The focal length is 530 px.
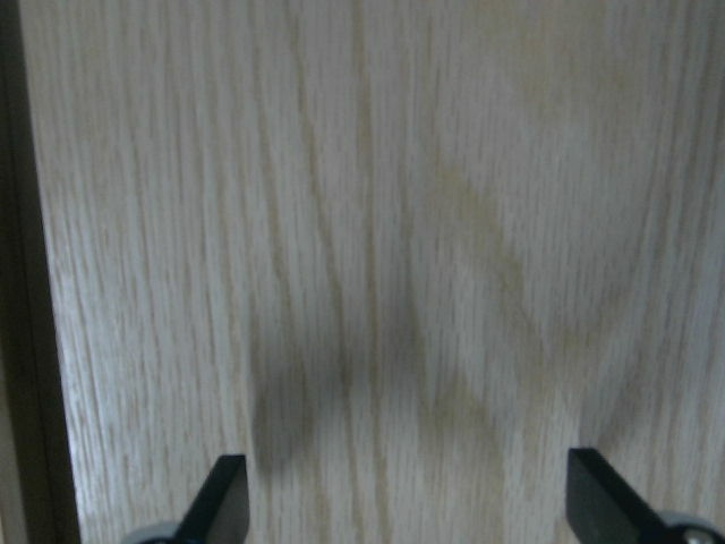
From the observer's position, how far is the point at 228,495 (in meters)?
0.13

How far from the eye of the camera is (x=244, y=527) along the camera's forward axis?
0.14 meters

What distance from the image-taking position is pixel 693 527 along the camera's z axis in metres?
0.10

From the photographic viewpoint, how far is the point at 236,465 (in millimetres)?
138
